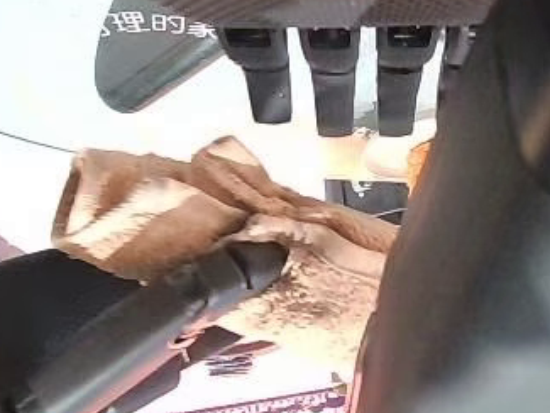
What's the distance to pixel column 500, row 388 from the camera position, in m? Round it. ~0.07 m
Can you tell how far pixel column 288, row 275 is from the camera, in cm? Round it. ~25 cm
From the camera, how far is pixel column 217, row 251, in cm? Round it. ~24 cm
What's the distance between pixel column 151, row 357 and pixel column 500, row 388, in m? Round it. ~0.18 m
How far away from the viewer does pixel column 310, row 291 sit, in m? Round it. ~0.25 m
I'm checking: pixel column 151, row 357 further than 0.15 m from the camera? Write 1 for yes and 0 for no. 1
